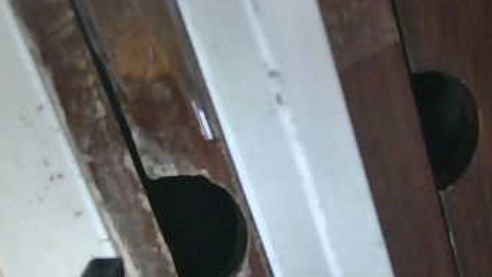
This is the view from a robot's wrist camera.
To bring the tool in line with the handle at (265, 138), nudge it left.
The axial distance from the jaws to the handle at (265, 138) is 0.011 m.
Looking through the wrist camera, the vertical separation between the gripper's forward line and the handle at (265, 138) is 0.026 m up.
